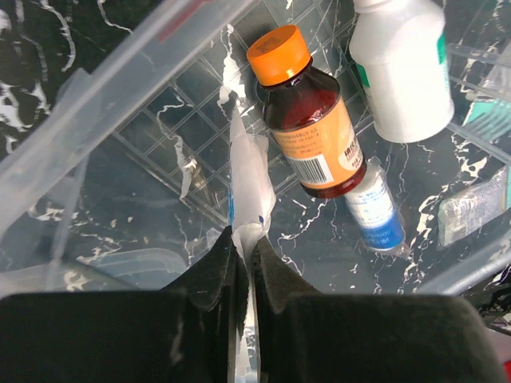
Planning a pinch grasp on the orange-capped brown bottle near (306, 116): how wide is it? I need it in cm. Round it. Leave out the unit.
4
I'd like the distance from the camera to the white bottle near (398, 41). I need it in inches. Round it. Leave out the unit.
6
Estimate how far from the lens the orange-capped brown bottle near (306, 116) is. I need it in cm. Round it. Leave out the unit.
16
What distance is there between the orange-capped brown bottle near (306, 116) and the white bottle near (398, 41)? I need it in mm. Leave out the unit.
56
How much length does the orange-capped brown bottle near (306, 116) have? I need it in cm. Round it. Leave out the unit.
10
